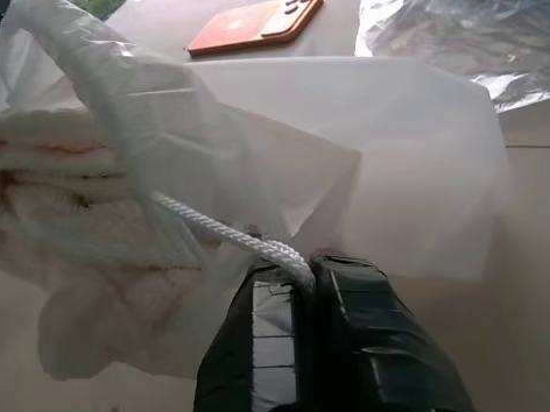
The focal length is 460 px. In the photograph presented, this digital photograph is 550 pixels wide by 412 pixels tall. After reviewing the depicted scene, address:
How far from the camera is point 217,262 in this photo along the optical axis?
3.92 inches

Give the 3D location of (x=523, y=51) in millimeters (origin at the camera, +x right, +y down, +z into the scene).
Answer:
(108, -67, 208)

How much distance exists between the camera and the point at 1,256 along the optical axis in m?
0.13

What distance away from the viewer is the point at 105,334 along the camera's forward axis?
120mm

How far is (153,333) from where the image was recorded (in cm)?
11.7

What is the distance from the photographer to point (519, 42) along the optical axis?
8.22 inches

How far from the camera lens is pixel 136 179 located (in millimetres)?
96

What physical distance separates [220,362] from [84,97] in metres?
0.07

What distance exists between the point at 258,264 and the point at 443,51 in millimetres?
189

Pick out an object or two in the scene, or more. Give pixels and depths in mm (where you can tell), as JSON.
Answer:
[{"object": "cream towel", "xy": [49, 197], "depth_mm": 124}, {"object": "twisted white cord", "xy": [224, 232]}]

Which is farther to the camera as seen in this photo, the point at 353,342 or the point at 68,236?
the point at 68,236

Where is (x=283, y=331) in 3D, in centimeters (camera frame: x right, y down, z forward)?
(0.1, 1.8, 6.5)

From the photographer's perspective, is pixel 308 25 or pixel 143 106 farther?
pixel 308 25

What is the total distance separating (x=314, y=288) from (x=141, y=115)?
5.3 cm

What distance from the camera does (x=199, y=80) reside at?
11.3 cm

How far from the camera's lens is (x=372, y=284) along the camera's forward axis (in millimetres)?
73

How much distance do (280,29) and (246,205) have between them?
302 millimetres

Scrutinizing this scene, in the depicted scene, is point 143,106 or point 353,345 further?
point 143,106
